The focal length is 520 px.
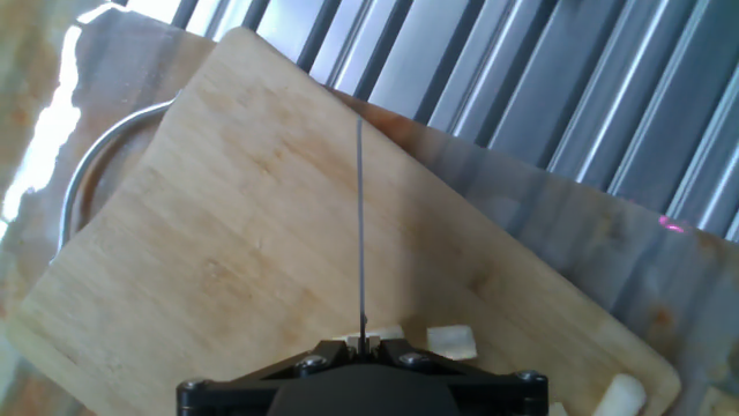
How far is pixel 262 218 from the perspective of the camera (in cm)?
30.5

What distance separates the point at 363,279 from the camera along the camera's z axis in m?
0.305

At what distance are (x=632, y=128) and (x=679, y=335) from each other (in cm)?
13.0

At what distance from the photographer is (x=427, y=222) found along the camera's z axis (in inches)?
11.98

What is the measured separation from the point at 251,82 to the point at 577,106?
7.74 inches

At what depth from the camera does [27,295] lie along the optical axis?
309mm

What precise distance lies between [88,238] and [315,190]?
0.448 feet

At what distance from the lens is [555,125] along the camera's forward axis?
0.320 m

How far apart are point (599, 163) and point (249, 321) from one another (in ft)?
0.759

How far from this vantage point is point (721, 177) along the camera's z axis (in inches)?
12.59

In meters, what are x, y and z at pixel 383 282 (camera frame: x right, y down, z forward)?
(0.006, 0.046, 0.305)

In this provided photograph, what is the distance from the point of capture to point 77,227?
32.2 cm

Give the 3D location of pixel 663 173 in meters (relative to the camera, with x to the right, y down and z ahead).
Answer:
(0.177, -0.018, 0.320)

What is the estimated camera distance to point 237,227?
0.305m

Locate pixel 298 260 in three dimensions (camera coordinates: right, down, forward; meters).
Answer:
(-0.044, 0.034, 0.305)

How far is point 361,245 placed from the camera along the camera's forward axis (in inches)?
12.00

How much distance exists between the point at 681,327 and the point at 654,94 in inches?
5.65

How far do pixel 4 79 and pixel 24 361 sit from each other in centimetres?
17.6
